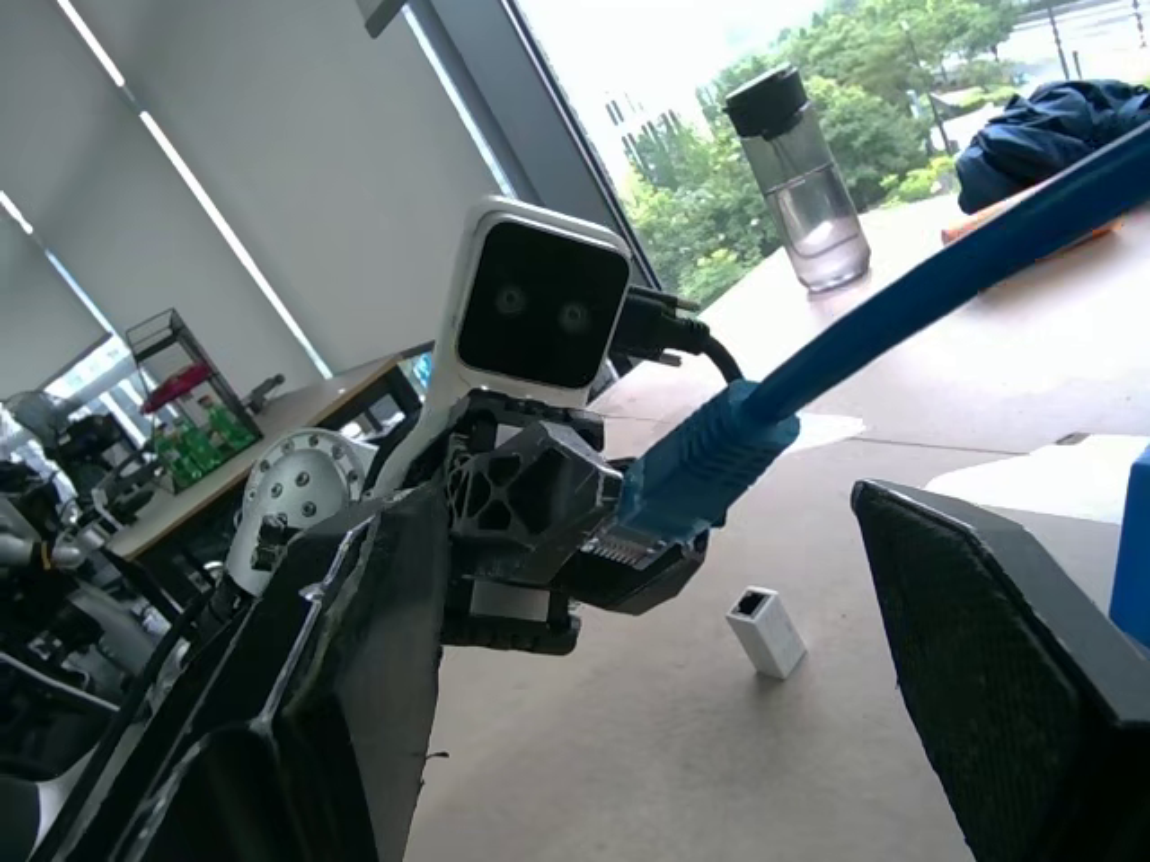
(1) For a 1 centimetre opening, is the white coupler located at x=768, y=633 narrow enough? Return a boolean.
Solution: False
